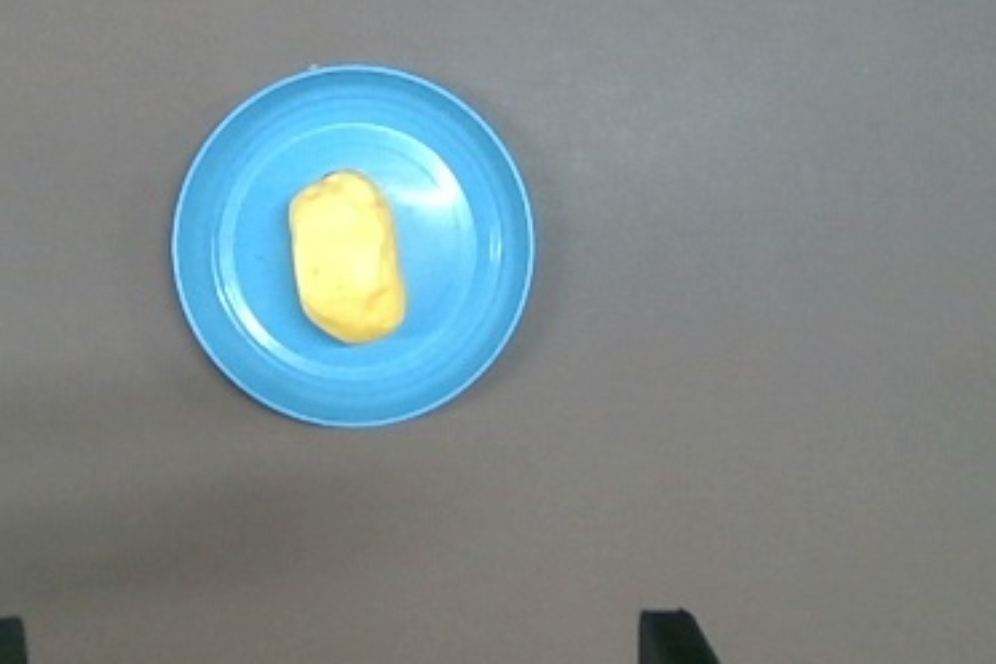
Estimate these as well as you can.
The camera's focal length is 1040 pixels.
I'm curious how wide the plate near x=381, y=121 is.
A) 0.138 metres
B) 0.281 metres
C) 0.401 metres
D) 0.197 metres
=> D
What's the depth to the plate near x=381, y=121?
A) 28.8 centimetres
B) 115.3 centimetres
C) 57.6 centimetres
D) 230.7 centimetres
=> C
